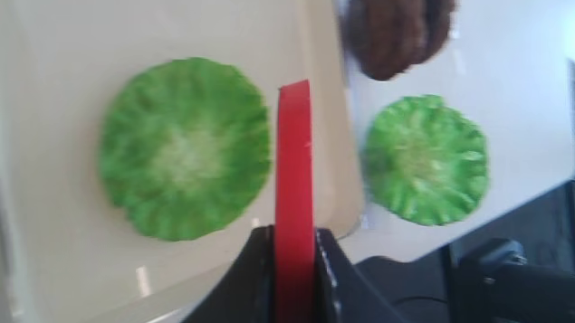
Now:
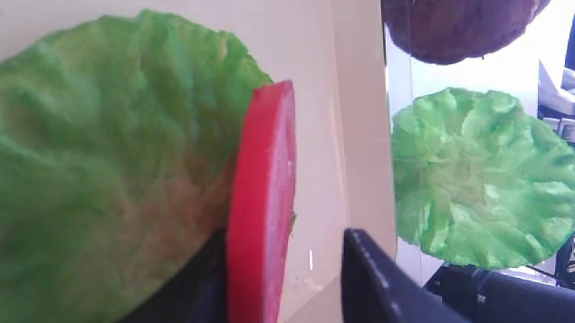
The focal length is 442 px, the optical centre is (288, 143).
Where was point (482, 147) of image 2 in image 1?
[425, 134]
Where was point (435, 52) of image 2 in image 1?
[378, 73]
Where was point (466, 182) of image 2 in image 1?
[420, 160]
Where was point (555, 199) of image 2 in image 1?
[472, 163]
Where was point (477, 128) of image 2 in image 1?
[420, 122]
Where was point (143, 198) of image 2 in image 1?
[189, 137]
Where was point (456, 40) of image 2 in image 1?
[384, 63]
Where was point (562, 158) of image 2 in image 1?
[471, 133]
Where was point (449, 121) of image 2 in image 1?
[404, 119]
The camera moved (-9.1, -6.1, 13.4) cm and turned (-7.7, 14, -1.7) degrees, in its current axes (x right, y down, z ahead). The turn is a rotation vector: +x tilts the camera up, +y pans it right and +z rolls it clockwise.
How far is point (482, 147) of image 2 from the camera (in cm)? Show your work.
In image 1: (425, 134)
Lens distortion: small
Without the rotation = (425, 134) rotated by (7.7, -14, 1.7) degrees = (315, 78)
Disparity in x = 315 − 482 = -167 px
Pixels from centre = 315 − 288 = 27 px
Depth = (focal length × move right − pixels from centre × move ahead) / disparity = (442 × (-9.1) − 27 × 13.4) / (-167) = (-4022.2 − 361.8) / (-167) = -4384 / (-167) = 26.3 cm
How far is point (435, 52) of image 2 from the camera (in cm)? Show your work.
In image 1: (378, 73)
Lens distortion: small
Without the rotation = (378, 73) rotated by (7.7, -14, 1.7) degrees = (273, 13)
Disparity in x = 273 − 435 = -162 px
Pixels from centre = 273 − 288 = -15 px
Depth = (focal length × move right − pixels from centre × move ahead) / disparity = (442 × (-9.1) − (-15) × 13.4) / (-162) = (-4022.2 − (-201)) / (-162) = -3821.2 / (-162) = 23.6 cm
